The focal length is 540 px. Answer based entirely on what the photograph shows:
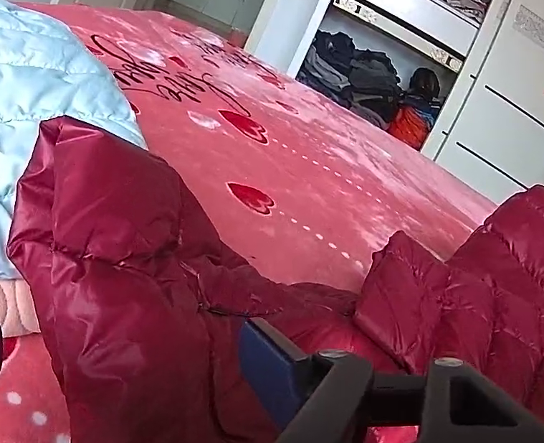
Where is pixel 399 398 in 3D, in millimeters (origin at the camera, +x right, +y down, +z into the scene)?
(27, 34, 99)

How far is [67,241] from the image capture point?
192 millimetres

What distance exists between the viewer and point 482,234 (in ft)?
1.621

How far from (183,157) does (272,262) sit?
0.151 metres

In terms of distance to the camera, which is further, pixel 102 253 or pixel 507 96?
pixel 507 96

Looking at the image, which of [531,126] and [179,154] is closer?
[179,154]

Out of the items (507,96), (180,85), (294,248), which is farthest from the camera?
(507,96)

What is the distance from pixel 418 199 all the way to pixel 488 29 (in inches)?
64.40

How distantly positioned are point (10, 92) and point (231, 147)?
36.7 centimetres

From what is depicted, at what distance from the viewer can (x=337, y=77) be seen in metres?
2.364

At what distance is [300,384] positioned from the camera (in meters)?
0.110

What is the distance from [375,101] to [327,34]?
1.238 ft

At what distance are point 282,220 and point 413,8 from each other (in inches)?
80.10

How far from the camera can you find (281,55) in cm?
239.8

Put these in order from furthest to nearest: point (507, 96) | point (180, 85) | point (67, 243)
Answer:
point (507, 96)
point (180, 85)
point (67, 243)

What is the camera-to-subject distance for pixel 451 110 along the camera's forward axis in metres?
2.252

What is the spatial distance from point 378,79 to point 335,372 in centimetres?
244.9

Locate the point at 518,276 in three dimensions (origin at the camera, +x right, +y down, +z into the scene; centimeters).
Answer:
(23.3, 5.1, 45.2)

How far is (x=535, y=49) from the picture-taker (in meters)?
2.088

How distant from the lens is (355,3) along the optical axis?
2217mm

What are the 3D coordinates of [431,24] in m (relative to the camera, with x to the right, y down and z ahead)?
(0.760, -0.839, 2.194)

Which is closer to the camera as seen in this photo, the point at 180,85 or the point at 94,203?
the point at 94,203

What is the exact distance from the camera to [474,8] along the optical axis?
2133mm
